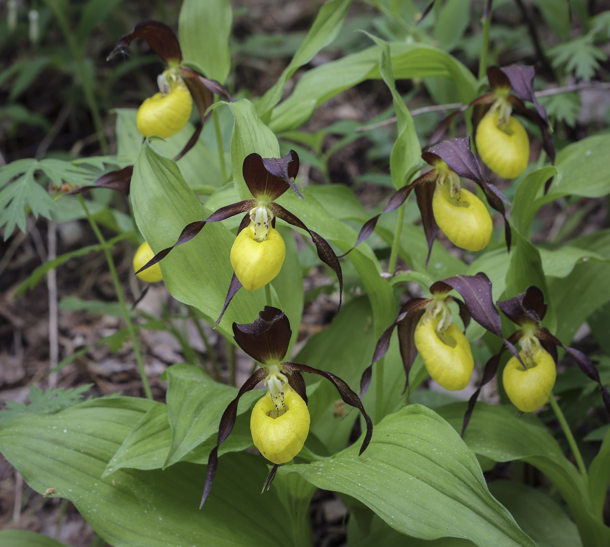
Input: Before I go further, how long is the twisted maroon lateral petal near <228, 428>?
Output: Roughly 0.061 m.
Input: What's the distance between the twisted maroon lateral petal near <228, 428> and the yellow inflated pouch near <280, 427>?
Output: Straight line: 0.025 m.
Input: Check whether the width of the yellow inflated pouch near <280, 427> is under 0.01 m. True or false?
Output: false
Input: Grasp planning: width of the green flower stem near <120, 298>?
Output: Maybe 0.003 m.
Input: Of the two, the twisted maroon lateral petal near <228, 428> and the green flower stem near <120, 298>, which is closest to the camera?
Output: It looks like the twisted maroon lateral petal is nearer.
